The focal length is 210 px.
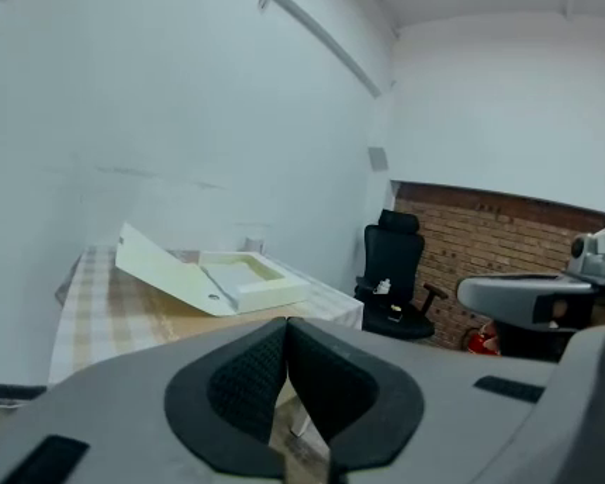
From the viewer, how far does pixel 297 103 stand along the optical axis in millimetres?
1021

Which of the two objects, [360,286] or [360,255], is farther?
[360,255]

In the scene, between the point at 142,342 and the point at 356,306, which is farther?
the point at 356,306

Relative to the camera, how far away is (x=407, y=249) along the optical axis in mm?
1670

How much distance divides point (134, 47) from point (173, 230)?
0.725 metres

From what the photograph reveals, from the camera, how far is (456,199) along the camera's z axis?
153.2cm

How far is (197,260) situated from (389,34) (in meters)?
2.530

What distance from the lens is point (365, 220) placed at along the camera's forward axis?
72.45 inches

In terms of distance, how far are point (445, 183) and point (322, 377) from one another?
5.831 ft

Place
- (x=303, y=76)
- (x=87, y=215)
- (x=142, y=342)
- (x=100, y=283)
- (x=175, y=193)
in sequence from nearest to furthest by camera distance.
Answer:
(x=142, y=342) < (x=100, y=283) < (x=87, y=215) < (x=175, y=193) < (x=303, y=76)

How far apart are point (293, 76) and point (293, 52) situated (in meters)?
0.148

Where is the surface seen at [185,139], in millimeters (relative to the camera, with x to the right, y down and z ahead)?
(-451, -390, 684)

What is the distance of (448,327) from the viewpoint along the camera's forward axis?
157.1 centimetres

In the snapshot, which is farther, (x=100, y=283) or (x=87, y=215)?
(x=87, y=215)

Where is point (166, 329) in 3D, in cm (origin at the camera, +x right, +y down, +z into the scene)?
(-26.0, 17.9, 35.7)

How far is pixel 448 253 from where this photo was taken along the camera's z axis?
159.3cm

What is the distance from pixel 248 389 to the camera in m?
0.075

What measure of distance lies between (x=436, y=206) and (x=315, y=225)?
42.91 inches

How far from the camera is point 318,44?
3.274 feet

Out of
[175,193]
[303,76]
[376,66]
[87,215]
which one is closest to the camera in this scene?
[87,215]

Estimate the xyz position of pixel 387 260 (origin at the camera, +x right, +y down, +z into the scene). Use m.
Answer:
(0.685, 0.160, 1.680)

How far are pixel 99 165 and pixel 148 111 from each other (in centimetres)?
25.9

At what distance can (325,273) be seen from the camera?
64.07 inches
